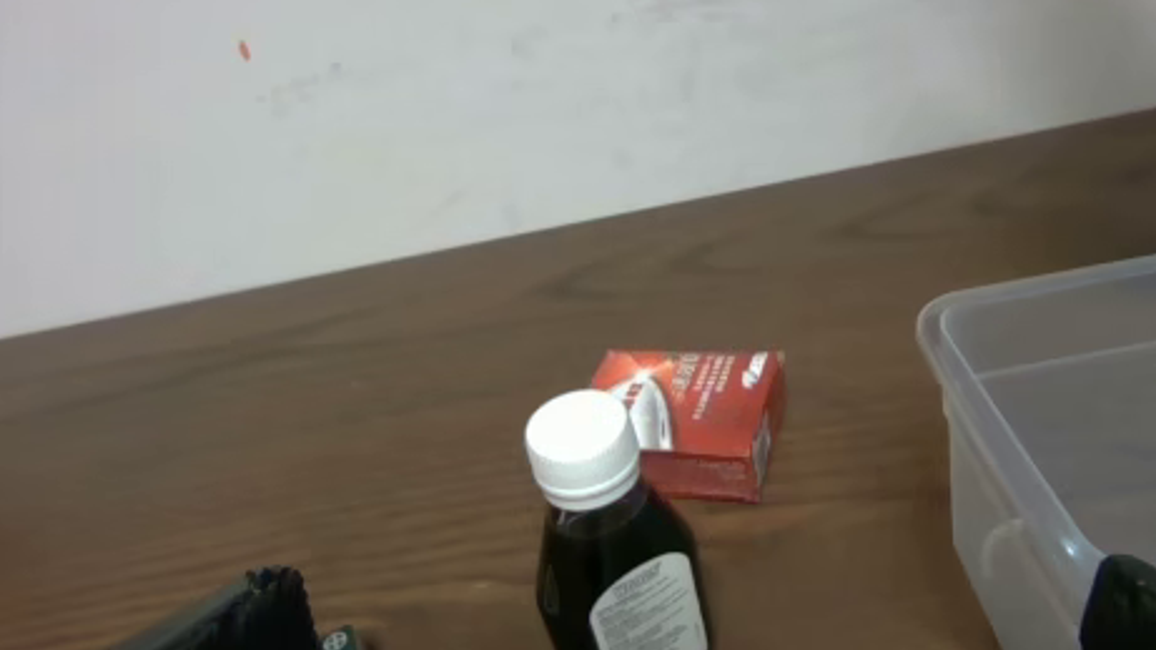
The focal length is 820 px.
Query: Check whether the width of the white cap @ (x=580, y=430) is under 5 centimetres. Write 1 for yes and 0 for no.
Result: 1
Query: The white cap @ (x=580, y=430) is how far from the camera? [cm]
Result: 22.1
